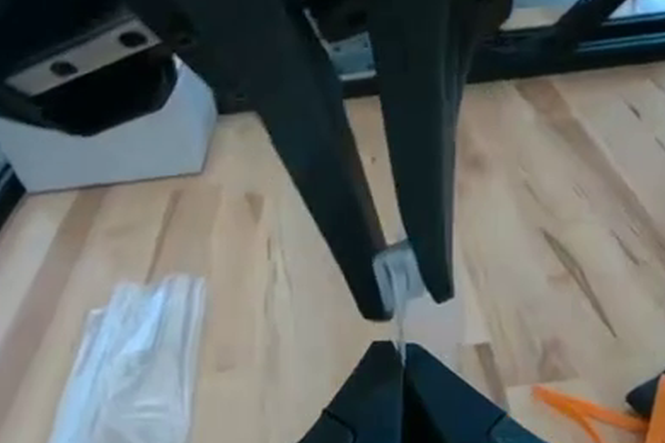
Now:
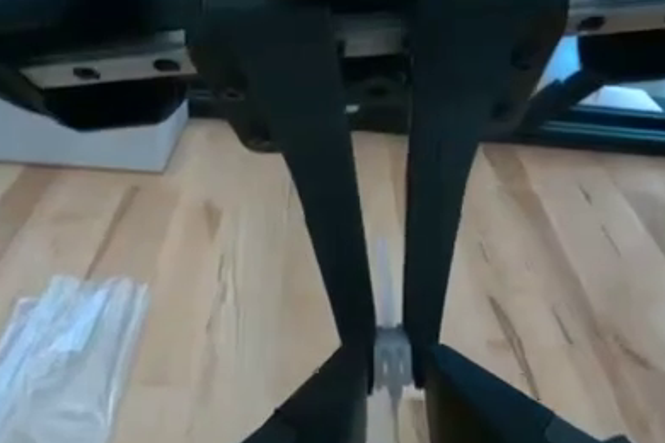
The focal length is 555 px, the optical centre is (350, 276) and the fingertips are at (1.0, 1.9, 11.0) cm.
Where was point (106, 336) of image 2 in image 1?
[172, 332]
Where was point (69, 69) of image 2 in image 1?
[46, 67]
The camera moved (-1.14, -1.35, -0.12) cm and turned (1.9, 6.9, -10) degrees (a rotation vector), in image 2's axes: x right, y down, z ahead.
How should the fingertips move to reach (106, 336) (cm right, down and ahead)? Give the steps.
In image 1: (172, 332)
Lens distortion: small
Corrected for the turn = (172, 332) rotated by (-1.9, -6.9, 10) degrees = (85, 314)
Disparity in y = 314 − 336 = -22 px
Pixels from centre = 314 − 276 = 38 px
Depth = (focal length × move down − pixels from centre × move ahead) ÷ disparity = (555 × (-1.35) − 38 × (-0.12)) ÷ (-22) = (-749.25 − (-4.56)) ÷ (-22) = -744.69 ÷ (-22) = 33.8 cm
Right of the camera = (x − centre x) × depth ÷ focal length = (106 − 350) × 33.8 ÷ 555 = -14.9 cm
Down from the camera = (y − centre y) × depth ÷ focal length = (336 − 276) × 33.8 ÷ 555 = 3.7 cm
From the fingertips = (right, down, depth) − fingertips = (-14.9, 3.7, 33.8) − (1.0, 1.9, 11.0) = (-15.9, 1.8, 22.8) cm
Would closing now pinch that exact spot? no
